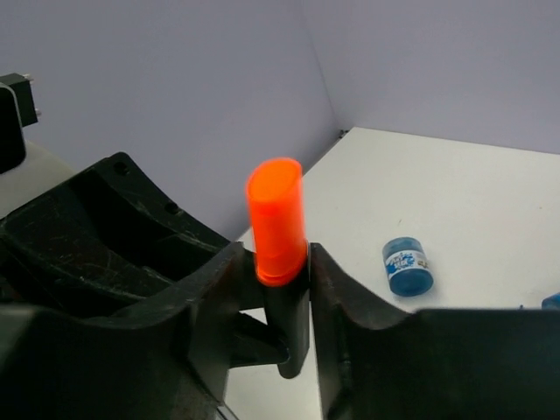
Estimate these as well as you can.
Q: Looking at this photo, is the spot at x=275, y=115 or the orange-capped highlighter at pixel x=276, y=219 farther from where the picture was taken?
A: The spot at x=275, y=115.
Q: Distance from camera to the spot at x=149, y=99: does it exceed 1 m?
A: No.
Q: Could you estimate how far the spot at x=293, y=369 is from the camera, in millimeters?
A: 152 mm.
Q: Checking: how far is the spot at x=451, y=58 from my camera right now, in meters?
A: 0.650 m.
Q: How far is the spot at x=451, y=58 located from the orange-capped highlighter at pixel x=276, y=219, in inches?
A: 27.3 in.
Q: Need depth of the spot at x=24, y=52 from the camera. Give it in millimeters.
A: 491 mm.
